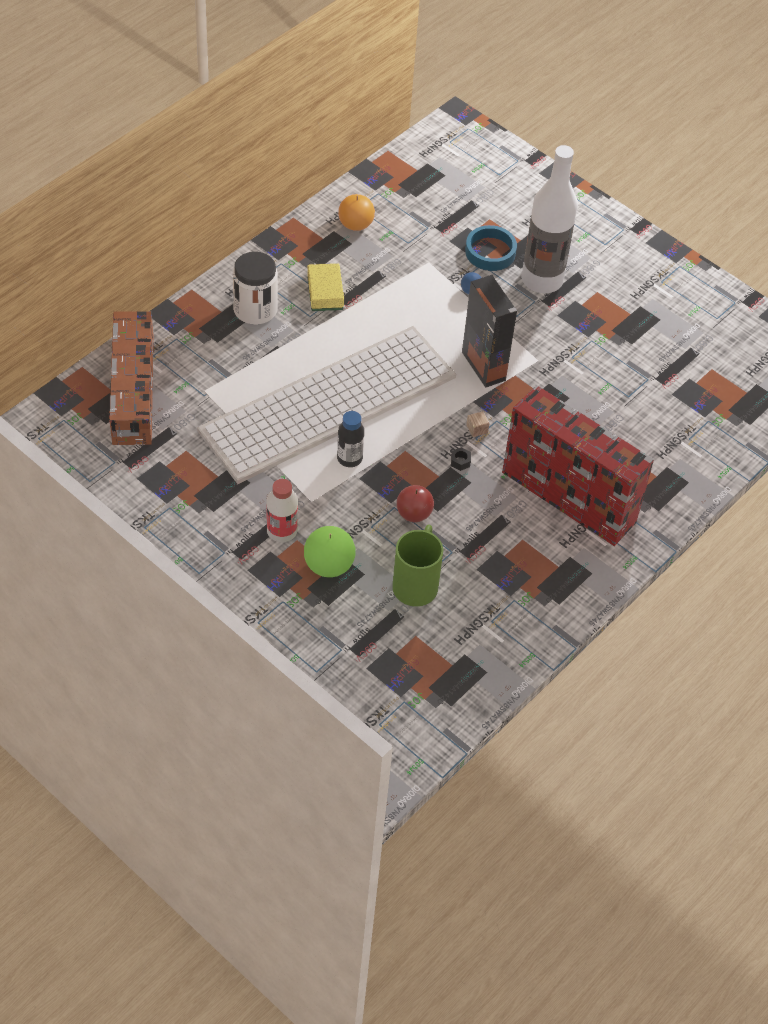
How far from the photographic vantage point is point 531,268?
3139 mm

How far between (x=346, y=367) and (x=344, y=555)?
16.58 inches

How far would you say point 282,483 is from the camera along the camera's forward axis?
275.0 centimetres

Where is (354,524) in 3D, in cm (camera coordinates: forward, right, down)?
(285.3, -4.7, 2.0)

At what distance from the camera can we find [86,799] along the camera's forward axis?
340.8cm

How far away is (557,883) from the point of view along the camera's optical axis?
350.9 centimetres

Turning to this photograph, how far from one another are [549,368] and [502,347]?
0.456ft

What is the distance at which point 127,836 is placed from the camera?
11.020 feet

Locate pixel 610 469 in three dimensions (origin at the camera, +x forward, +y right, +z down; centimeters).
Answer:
(273.0, 34.7, -6.5)

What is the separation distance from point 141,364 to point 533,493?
681mm

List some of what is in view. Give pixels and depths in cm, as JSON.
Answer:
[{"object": "box", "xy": [131, 378], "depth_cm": 292.4}, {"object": "sponge", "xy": [325, 287], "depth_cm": 311.6}]

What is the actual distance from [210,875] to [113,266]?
3.569 ft

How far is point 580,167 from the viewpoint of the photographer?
185.94 inches

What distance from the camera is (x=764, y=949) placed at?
3.449 metres

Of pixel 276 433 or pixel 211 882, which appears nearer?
pixel 276 433

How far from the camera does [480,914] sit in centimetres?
346.2

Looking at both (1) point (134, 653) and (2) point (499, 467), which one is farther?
(2) point (499, 467)

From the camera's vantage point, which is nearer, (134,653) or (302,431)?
(134,653)
